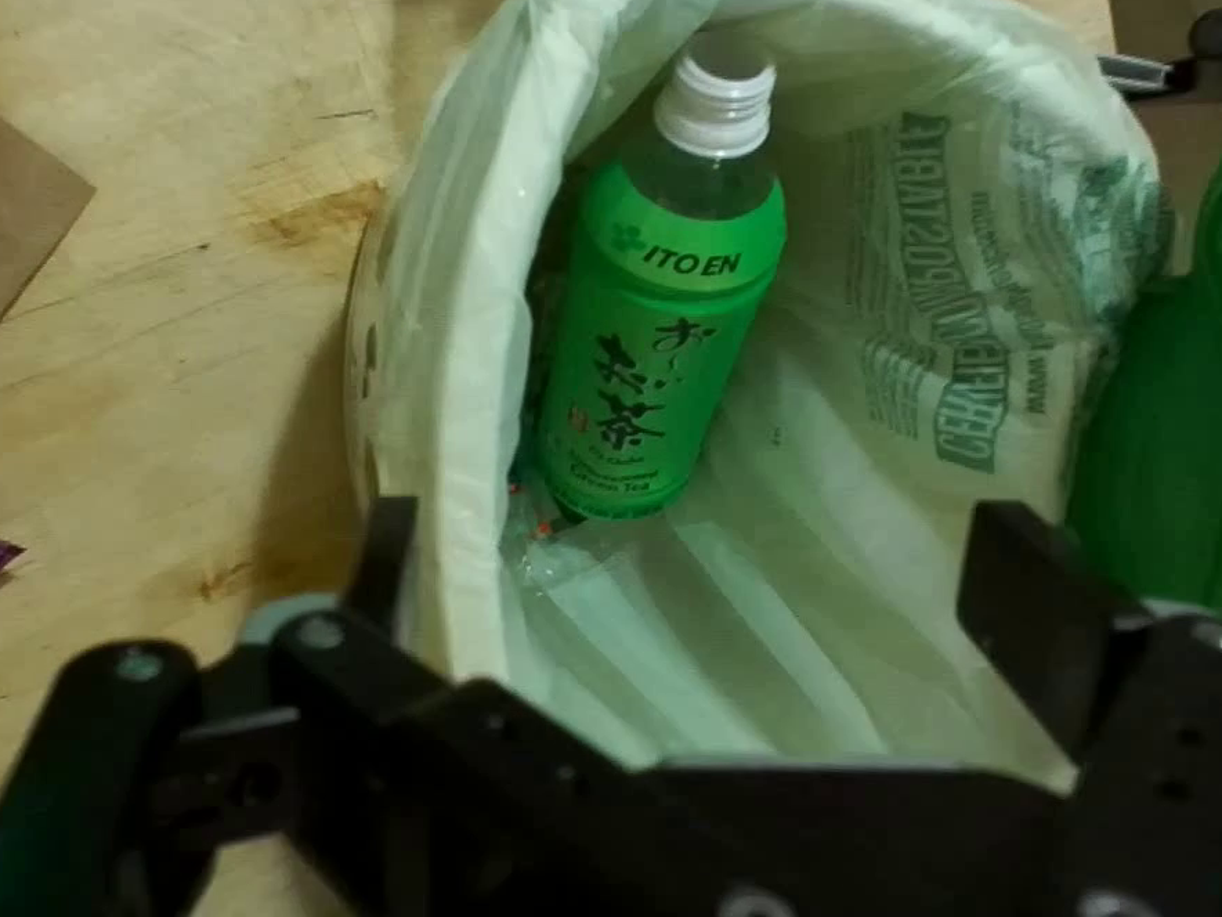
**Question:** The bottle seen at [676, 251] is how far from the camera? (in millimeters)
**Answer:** ~284 millimeters

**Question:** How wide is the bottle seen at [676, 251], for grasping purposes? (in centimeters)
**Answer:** ~5.8 centimeters

